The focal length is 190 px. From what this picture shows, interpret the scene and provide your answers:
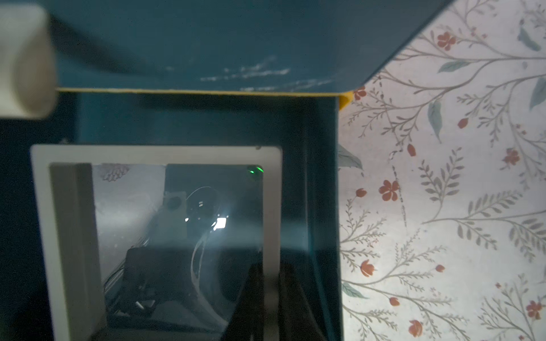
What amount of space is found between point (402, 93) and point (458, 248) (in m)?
0.127

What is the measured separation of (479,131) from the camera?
0.162 m

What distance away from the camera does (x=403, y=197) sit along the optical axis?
156mm

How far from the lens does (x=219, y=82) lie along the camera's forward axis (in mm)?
70

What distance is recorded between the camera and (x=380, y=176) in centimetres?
15.7

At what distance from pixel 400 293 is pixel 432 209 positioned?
0.068m

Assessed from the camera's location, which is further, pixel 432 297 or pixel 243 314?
pixel 432 297

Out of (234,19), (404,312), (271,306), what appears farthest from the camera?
(404,312)

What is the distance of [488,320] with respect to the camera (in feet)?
0.496

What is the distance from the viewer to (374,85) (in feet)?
0.533

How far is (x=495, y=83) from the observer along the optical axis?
165 millimetres

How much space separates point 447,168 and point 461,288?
0.090 metres

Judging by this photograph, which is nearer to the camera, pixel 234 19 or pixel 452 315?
pixel 234 19

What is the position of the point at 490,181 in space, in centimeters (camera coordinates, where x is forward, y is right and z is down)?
(15.9, 18.4, 1.1)

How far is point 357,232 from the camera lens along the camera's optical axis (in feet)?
0.504

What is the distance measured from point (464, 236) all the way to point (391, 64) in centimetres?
14.6

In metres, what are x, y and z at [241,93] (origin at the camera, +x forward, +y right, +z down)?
(0.078, -0.012, -0.028)

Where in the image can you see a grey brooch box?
(153, 155)
